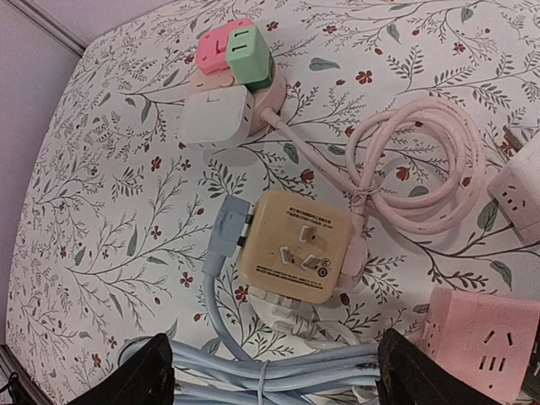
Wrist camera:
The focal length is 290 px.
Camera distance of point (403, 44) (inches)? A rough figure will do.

Its depth is about 9 in.

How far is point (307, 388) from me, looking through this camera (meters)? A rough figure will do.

0.13 m.

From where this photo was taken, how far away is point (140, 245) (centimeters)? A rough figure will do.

Roughly 28 cm.

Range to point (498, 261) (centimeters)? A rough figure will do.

About 16 cm from the camera.

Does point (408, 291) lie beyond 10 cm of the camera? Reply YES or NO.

YES

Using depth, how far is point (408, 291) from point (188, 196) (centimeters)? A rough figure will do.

Around 21 cm, point to point.

